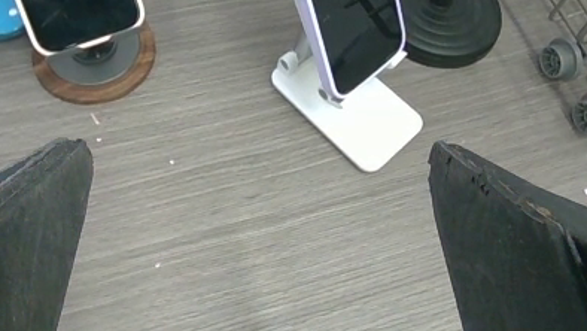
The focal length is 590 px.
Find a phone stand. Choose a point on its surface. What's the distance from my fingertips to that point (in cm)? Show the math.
Where the fingertips would meet: pixel (259, 152), depth ≈ 14.9 cm
Phone stand: pixel (94, 76), depth ≈ 43.5 cm
Forward = object depth − fingertip depth = 43.5 − 14.9 = 28.6 cm
Right of the fingertips ≈ -12.9 cm
Down from the fingertips ≈ -2.1 cm
Distance = √(forward² + right² + down²) = √(28.6² + (-12.9)² + (-2.1)²) = 31.4 cm
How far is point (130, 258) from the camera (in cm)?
37.6
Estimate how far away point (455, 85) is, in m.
0.467
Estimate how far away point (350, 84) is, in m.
0.386
